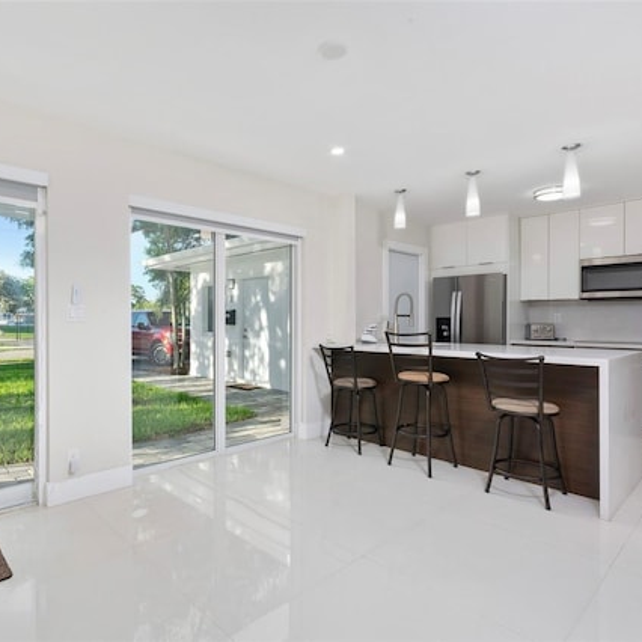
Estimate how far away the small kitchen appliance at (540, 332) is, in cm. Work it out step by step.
Edges: (524, 331), (555, 331)
Real span ≈ 39.2 cm
Span in pixels = 555 - 524 = 31 px
Focal length ≈ 440 px
Distance = focal length · real span / span in pixels = 440 · 39.2 / 31 = 556.4 cm
